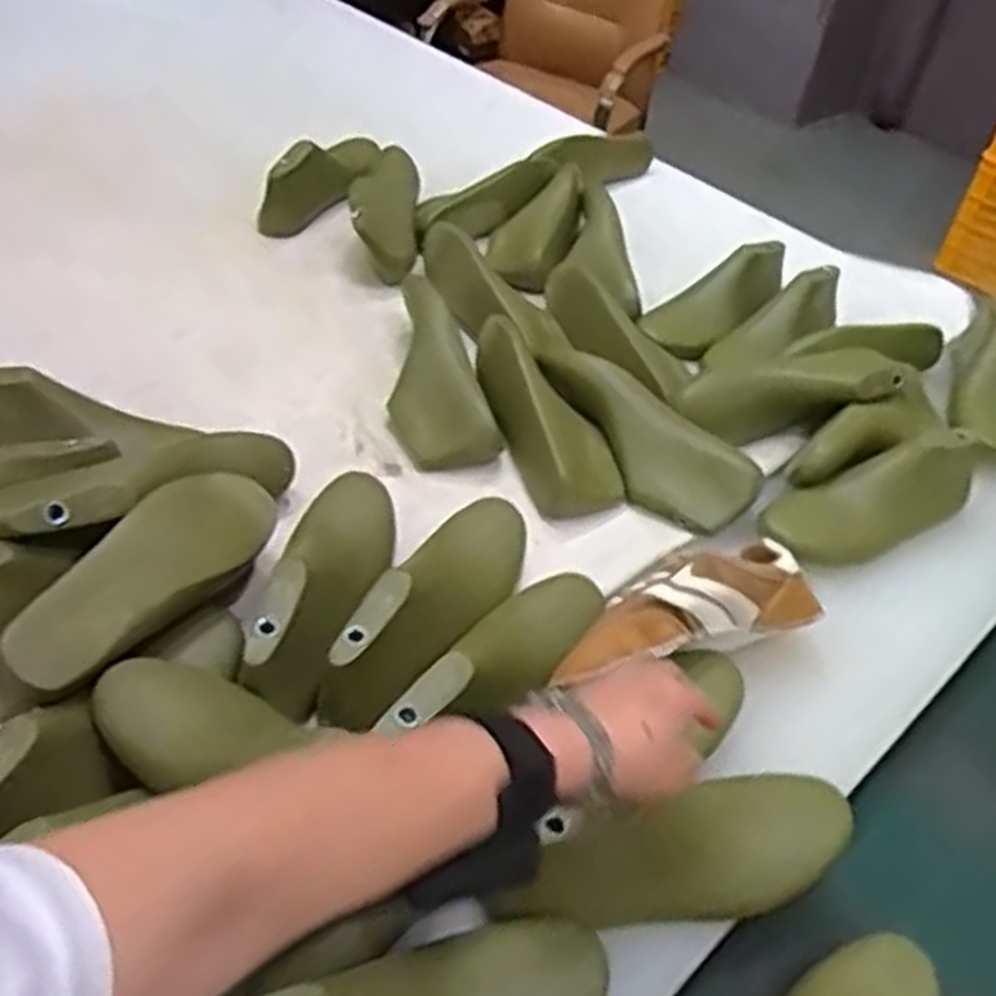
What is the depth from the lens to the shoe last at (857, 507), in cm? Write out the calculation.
Edges: (761, 533), (979, 444)
Actual size across the view ≈ 22.0 cm
Size in pixels = √((979 - 761)² + (533 - 444)²) = 235 px
Focal length ≈ 980 px
Distance from the camera = focal length × actual size / size in pixels = 980 × 22.0 / 235 = 91.7 cm
